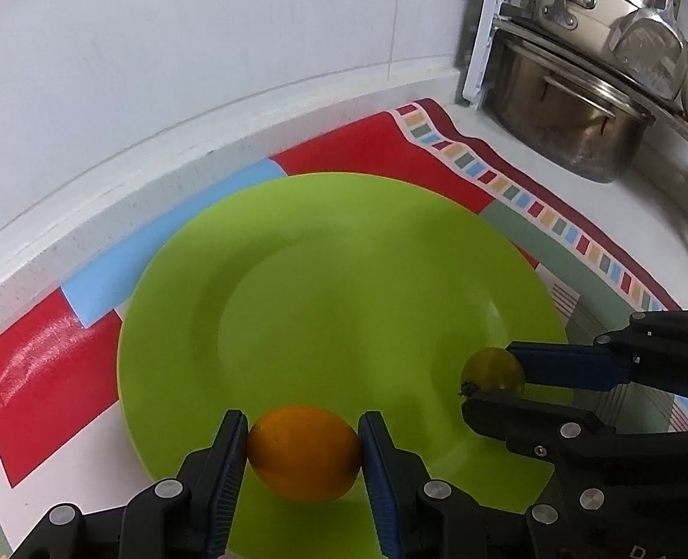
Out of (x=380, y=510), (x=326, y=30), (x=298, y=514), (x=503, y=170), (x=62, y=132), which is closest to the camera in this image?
(x=380, y=510)

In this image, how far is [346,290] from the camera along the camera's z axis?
0.617ft

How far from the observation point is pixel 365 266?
7.85 inches

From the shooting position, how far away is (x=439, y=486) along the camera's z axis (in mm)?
73

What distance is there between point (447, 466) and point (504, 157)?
29.8cm

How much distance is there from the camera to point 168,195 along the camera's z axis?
0.636 feet

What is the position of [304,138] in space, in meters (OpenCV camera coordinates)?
(-0.026, -0.104, 0.254)

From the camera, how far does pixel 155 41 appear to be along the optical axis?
0.144m

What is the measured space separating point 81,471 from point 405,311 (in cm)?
17.6

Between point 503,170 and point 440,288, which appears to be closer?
point 440,288

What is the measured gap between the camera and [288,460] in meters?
0.095

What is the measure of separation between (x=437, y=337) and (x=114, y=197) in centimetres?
18.6

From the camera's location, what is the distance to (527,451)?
0.333ft

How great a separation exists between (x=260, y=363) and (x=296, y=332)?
2.3cm

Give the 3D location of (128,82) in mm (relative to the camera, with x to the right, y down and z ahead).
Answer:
(-107, -108, 147)

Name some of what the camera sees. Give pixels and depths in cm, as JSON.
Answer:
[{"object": "lime green plate", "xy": [337, 293], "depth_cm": 18.6}, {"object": "mat", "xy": [39, 377], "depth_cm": 13.4}]

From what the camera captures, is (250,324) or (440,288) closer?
(250,324)

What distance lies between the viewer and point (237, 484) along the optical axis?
87 mm
